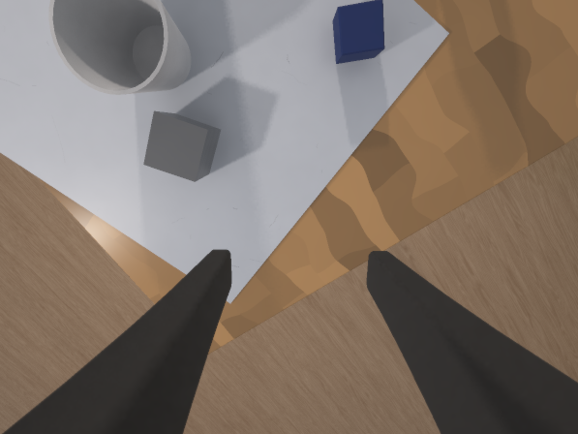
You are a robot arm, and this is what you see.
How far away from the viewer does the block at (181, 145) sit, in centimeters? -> 27.2 cm
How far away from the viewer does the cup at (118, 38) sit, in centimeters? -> 27.0 cm
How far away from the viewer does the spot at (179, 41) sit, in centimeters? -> 24.8 cm
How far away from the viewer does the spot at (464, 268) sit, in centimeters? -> 122.3 cm
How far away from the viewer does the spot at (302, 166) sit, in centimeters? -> 32.6 cm
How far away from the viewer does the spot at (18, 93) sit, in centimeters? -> 30.9 cm
